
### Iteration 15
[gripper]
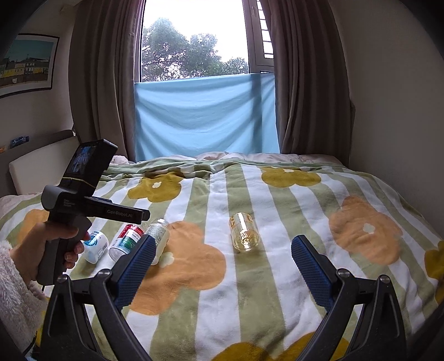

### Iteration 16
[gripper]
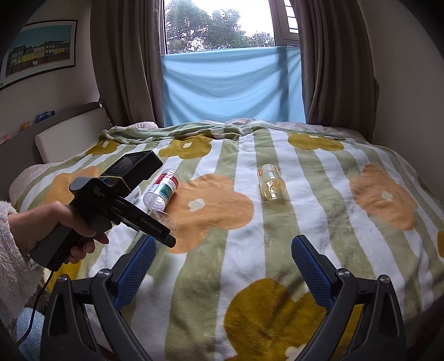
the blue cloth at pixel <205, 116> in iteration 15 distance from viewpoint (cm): 112.6
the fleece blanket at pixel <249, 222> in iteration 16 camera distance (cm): 34.3
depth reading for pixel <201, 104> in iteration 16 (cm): 116.5
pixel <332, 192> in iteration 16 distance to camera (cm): 38.4
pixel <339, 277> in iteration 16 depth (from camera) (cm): 6.2
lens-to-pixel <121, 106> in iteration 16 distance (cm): 103.6
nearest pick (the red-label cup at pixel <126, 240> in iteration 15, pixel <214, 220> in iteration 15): red-label cup at pixel <126, 240> in iteration 15
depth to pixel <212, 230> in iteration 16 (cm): 33.7
